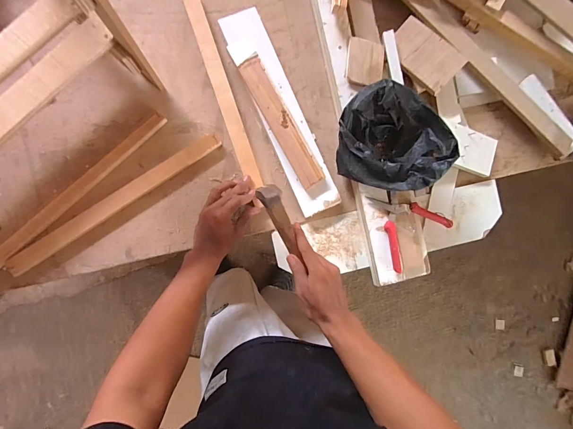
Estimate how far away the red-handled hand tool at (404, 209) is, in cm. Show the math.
Edge pixels: (366, 197), (452, 221)
Actual size across the view: about 17.5 cm
Size in pixels = sqrt((452 - 366)^2 + (221 - 197)^2) = 89 px
Focal length: about 310 px
Depth = focal length * actual size / size in pixels = 310 * 17.5 / 89 = 61.0 cm
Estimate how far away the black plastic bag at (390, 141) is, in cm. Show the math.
Edge pixels: (335, 153), (459, 153)
Actual size across the view: about 23.0 cm
Size in pixels = 459 - 335 = 124 px
Depth = focal length * actual size / size in pixels = 310 * 23.0 / 124 = 57.5 cm
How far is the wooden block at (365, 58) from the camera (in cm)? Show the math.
Edge pixels: (361, 38), (361, 86)
Actual size across the view: about 9.3 cm
Size in pixels = 86 - 38 = 48 px
Depth = focal length * actual size / size in pixels = 310 * 9.3 / 48 = 60.1 cm
